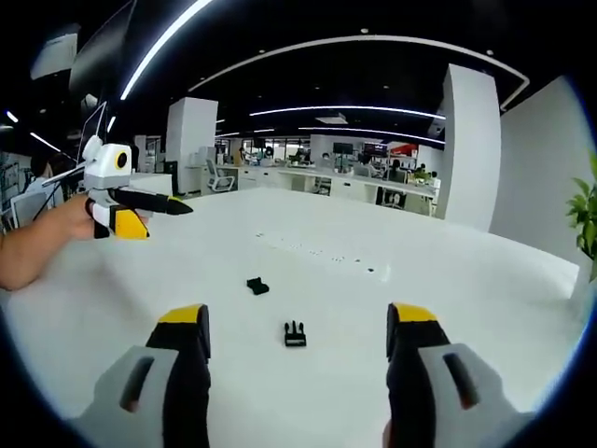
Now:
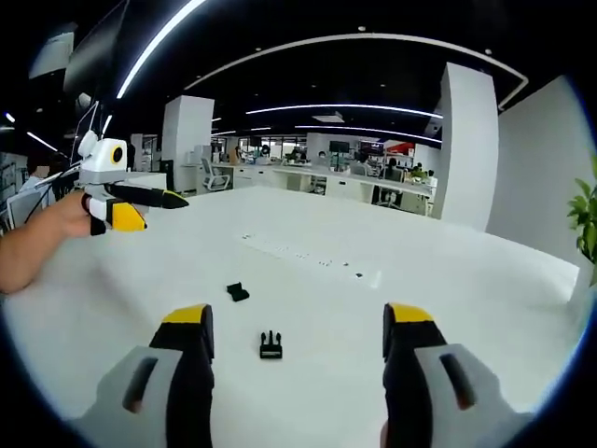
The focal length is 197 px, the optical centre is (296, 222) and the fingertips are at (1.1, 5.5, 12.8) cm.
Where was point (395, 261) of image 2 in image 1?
[401, 258]
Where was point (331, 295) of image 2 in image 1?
[345, 288]
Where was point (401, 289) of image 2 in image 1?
[409, 284]
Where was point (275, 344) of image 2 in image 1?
[299, 333]
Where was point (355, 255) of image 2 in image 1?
[363, 253]
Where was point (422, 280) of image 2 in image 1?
[427, 276]
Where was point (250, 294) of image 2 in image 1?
[270, 288]
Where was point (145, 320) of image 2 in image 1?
[148, 319]
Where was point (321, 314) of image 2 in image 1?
[337, 305]
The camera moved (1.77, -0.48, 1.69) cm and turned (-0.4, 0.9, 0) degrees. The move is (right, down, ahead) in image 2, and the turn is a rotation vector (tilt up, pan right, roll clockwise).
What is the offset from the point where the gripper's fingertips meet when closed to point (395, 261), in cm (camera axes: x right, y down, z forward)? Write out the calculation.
Match in image 1: (401, 258)
Lens distortion: too large to triangulate
Depth ≈ 31.9 cm
Right of the camera ≈ 17.7 cm
Down from the camera ≈ 7.1 cm
From the fingertips = (right, down, depth) − fingertips = (17.7, 7.1, 31.9) − (1.1, 5.5, 12.8) = (16.6, 1.6, 19.1) cm
Would closing now pinch that exact spot? no
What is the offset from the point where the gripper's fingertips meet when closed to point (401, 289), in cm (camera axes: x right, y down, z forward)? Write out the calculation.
Match in image 1: (409, 284)
Lens distortion: too large to triangulate
Depth ≈ 24.1 cm
Right of the camera ≈ 14.9 cm
Down from the camera ≈ 9.6 cm
From the fingertips = (right, down, depth) − fingertips = (14.9, 9.6, 24.1) − (1.1, 5.5, 12.8) = (13.8, 4.1, 11.3) cm
Would closing now pinch that exact spot? no
